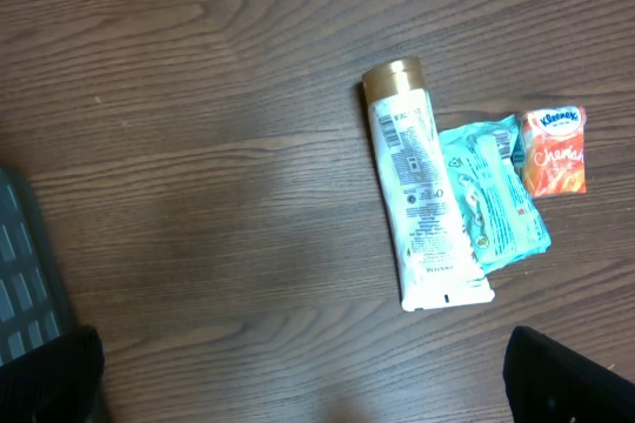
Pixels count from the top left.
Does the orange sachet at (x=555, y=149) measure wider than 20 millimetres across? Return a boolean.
True
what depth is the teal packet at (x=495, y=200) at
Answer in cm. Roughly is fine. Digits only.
32
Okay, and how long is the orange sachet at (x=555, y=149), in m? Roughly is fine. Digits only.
0.07
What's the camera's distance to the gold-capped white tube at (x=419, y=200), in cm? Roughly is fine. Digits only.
31
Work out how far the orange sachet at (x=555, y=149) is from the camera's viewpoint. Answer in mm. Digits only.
310
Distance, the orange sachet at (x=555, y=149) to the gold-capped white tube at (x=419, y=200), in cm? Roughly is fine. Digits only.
12
